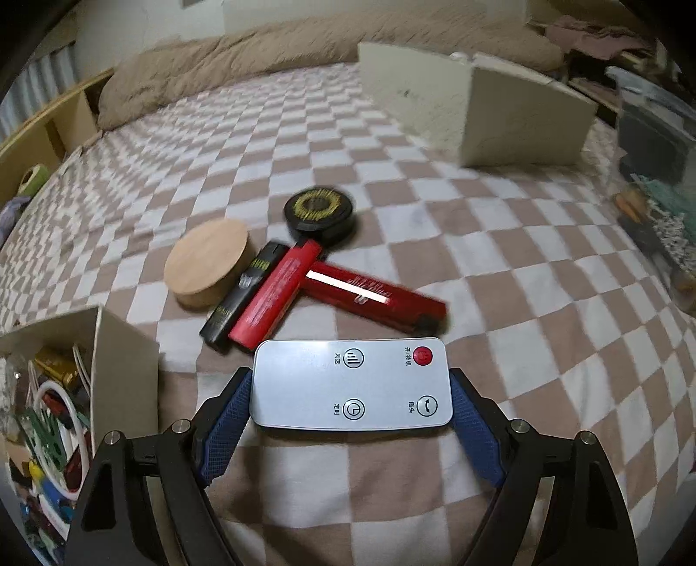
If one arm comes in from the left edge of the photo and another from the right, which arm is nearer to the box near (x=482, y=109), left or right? right
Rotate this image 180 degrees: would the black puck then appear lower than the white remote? yes
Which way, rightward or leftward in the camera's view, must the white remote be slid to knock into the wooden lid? leftward
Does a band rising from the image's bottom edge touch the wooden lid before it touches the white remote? no
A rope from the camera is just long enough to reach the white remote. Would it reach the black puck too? no
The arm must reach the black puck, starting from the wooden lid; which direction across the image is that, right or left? right
